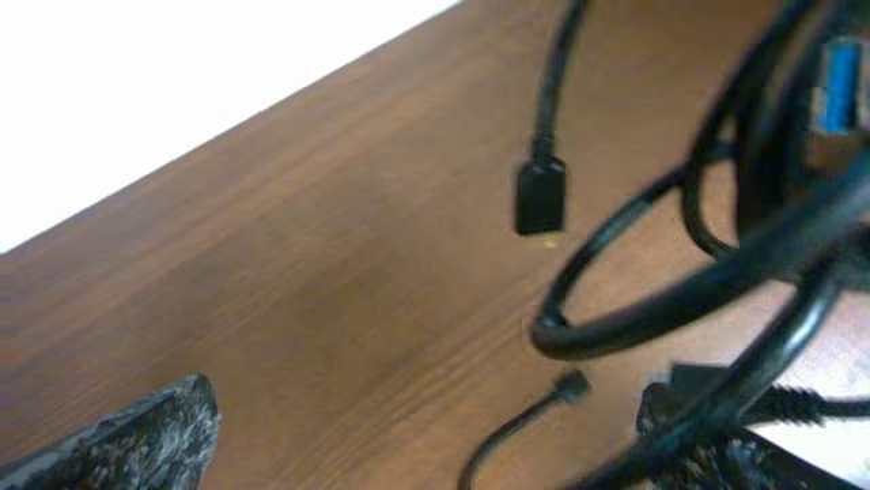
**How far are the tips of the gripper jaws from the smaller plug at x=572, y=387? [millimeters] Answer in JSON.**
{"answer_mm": 297}

